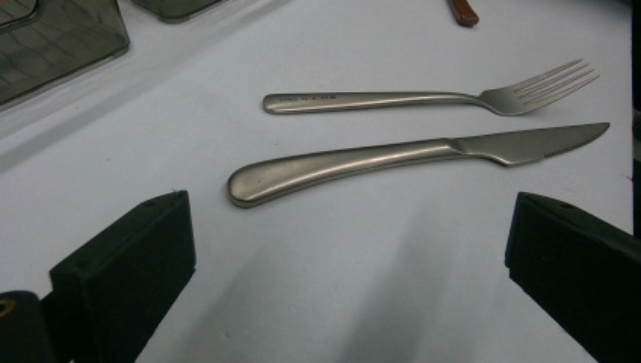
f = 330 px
Euclidean distance the surface at (154, 338) to the surface at (610, 121):
0.278 m
distance camera to the surface at (154, 338):
0.103 m
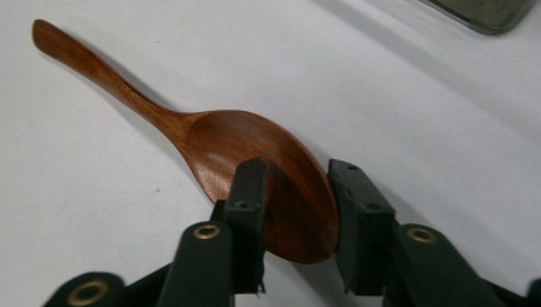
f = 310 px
Euclidean distance the surface at (185, 145) to the surface at (351, 194):
0.056 m
distance camera to the surface at (200, 263):
0.056 m
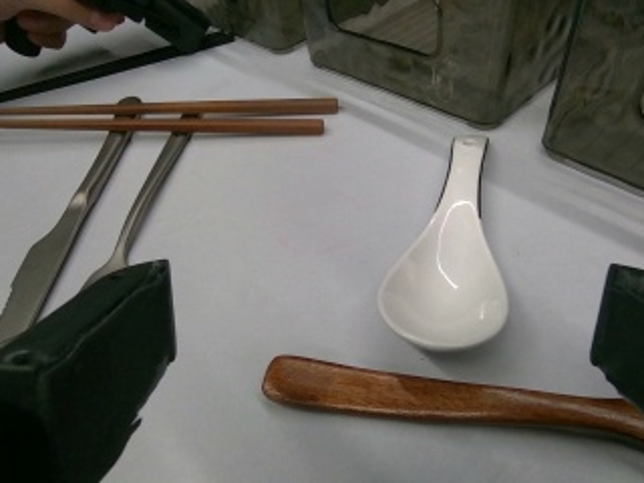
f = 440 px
Euclidean distance the surface at (159, 194) to the surface at (347, 365):
0.144 m
distance camera to the surface at (159, 194):
0.235 m
